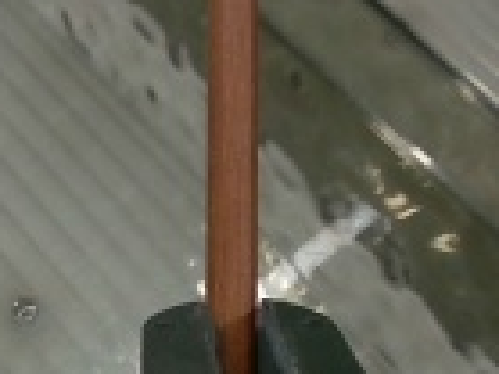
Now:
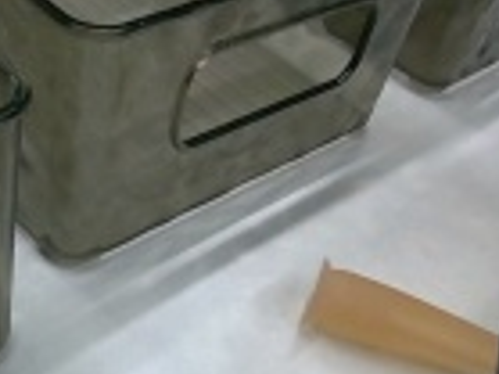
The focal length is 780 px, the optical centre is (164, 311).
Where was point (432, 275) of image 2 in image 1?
out of view
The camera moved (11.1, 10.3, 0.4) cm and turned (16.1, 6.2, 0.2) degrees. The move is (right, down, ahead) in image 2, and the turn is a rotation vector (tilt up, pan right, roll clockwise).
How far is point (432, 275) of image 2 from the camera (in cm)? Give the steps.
Match in image 1: out of view, so can't triangulate
Depth by eye ~ 25.2 cm
